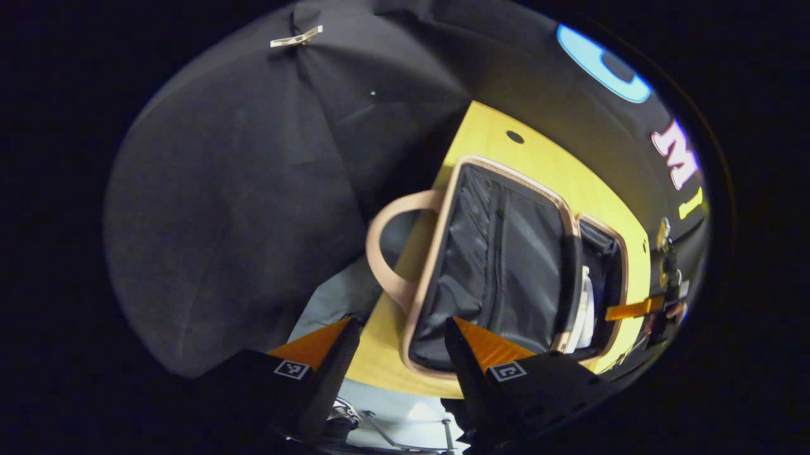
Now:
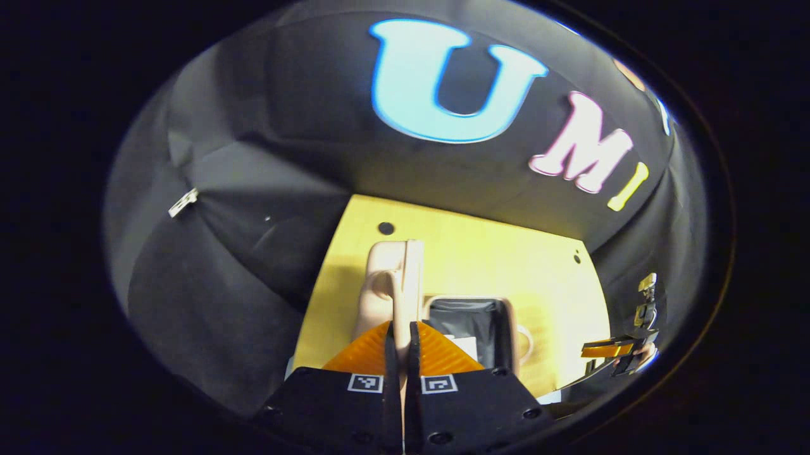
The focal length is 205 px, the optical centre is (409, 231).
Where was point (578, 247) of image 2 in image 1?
[645, 238]
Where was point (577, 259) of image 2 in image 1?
[644, 248]
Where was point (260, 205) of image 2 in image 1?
[370, 78]
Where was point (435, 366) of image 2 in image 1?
on the gripper
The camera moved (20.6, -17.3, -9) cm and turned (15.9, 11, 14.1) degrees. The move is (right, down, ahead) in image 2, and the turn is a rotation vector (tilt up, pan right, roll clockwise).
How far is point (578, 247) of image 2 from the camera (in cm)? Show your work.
Match in image 1: (645, 238)
Lens distortion: too large to triangulate
Depth ≈ 73.6 cm
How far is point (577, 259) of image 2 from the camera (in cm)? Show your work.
Match in image 1: (644, 248)
Lens distortion: too large to triangulate
Depth ≈ 68.1 cm
